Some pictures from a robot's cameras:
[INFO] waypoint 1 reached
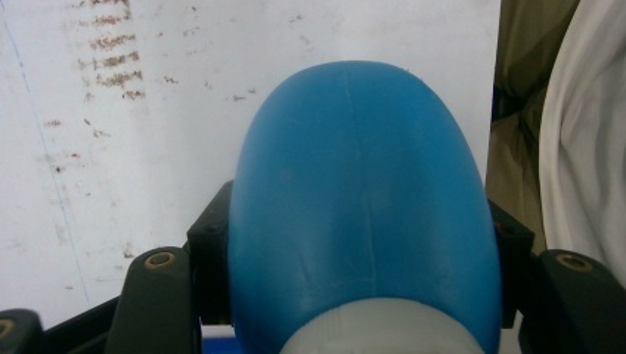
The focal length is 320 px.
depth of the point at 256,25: 8 in
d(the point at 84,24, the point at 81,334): 8 in
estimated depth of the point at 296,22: 8 in
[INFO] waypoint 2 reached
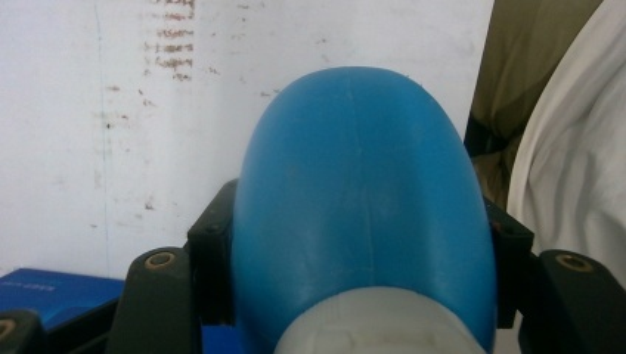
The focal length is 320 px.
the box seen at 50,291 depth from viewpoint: 11 in
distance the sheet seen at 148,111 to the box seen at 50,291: 7 in
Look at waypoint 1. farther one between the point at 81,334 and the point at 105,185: The point at 105,185
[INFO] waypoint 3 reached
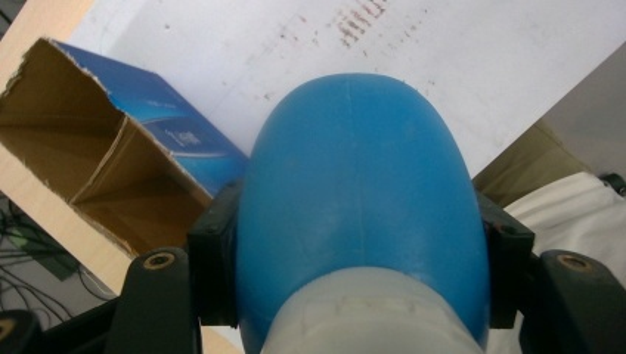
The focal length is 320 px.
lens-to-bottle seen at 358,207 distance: 3 in
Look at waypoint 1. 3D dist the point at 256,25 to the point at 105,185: 6 in
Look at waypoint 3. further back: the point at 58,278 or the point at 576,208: The point at 58,278
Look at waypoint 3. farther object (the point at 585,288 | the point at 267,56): The point at 267,56
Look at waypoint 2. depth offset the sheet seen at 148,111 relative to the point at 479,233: 8 in
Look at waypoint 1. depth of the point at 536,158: 12 in
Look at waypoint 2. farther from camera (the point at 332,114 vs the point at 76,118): The point at 76,118
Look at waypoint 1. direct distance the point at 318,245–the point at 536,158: 13 in
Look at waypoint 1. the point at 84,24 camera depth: 8 in
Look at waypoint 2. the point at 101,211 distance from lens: 11 in
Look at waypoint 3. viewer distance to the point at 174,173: 17 in
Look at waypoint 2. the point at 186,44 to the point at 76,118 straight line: 5 in
